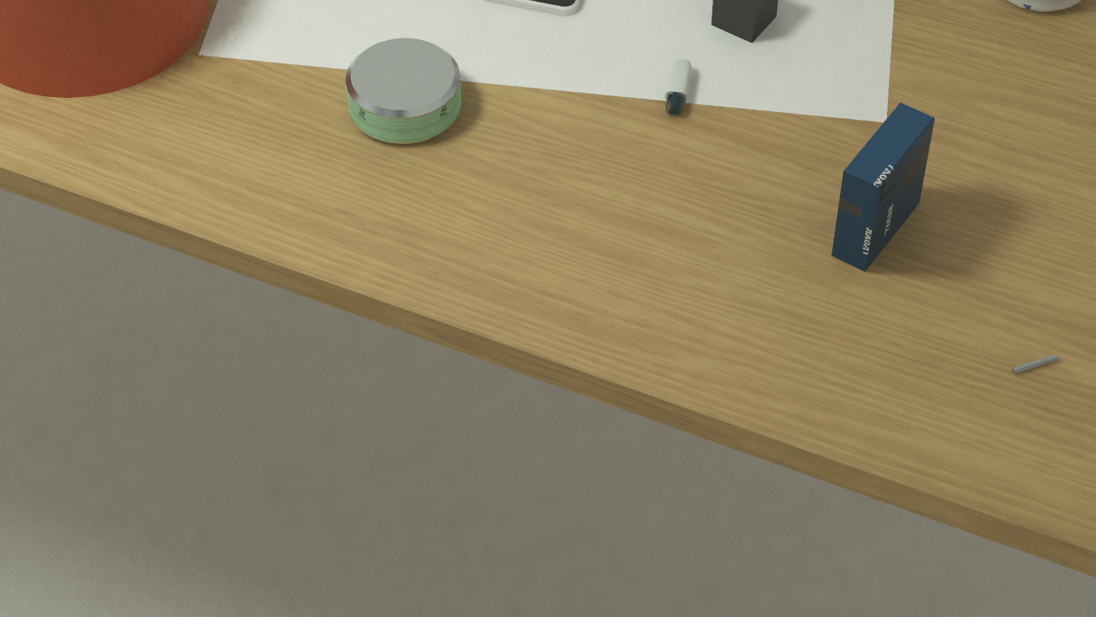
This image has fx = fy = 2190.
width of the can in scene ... 0.08 m
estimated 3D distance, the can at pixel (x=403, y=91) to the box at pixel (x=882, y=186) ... 0.36 m
